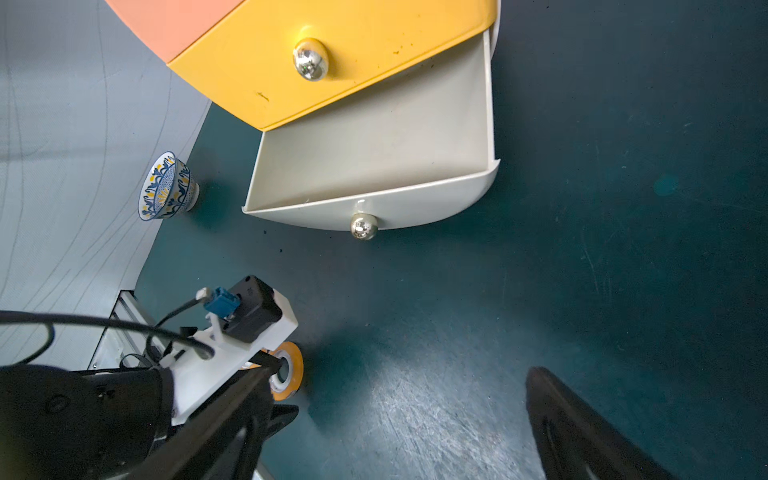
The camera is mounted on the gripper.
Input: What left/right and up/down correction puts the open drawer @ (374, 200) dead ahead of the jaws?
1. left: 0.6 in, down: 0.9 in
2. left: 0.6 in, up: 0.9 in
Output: 2
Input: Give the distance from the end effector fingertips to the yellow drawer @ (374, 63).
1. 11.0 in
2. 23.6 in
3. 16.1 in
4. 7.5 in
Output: 4
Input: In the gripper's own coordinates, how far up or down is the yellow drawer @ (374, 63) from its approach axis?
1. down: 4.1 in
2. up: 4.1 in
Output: 2
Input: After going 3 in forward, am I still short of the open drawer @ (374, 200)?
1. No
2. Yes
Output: 2
